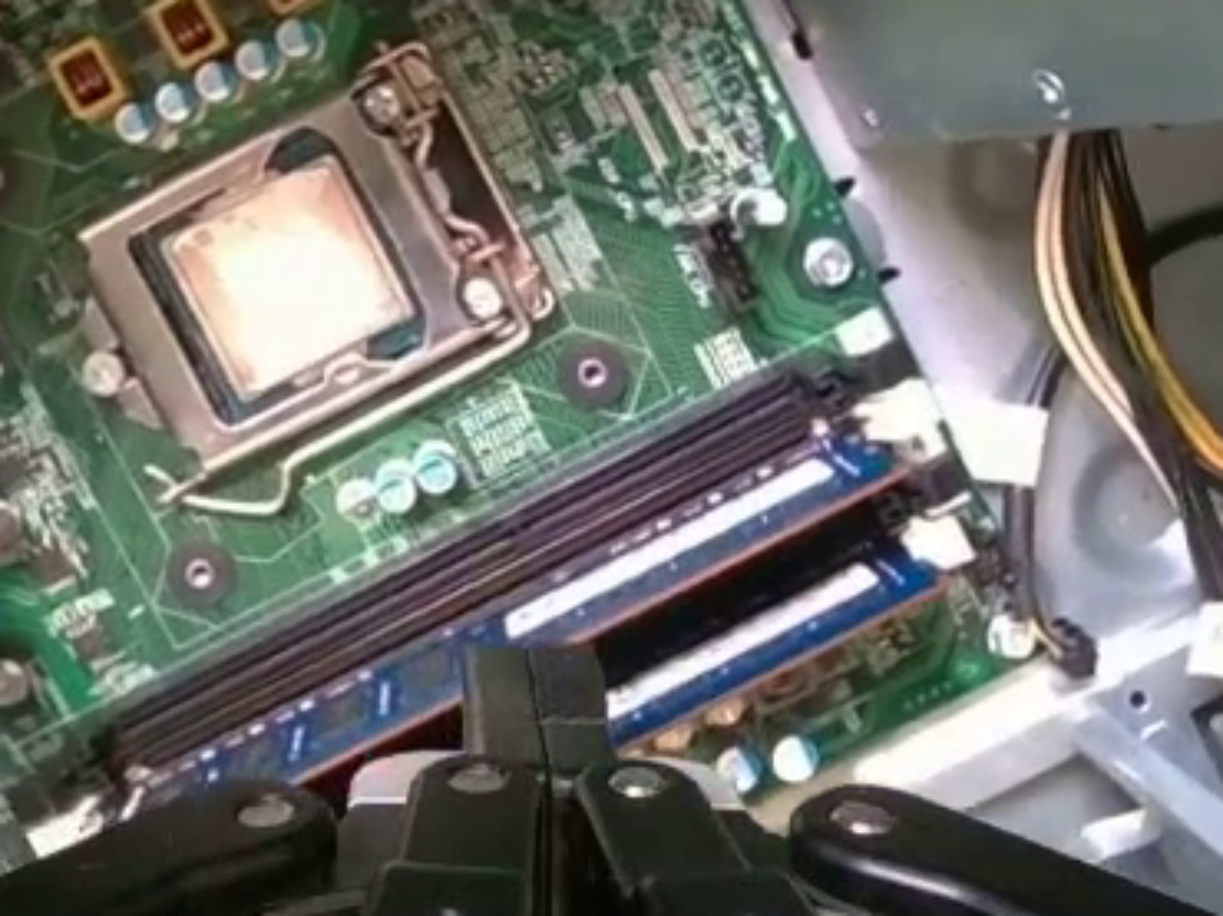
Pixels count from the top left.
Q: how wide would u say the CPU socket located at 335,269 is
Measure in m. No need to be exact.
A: 0.07 m or so.
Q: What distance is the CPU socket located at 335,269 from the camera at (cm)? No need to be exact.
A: Roughly 21 cm.
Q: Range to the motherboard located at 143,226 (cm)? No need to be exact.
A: 21 cm or so.
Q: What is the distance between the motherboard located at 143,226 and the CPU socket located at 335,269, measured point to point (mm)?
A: Roughly 32 mm in a straight line.
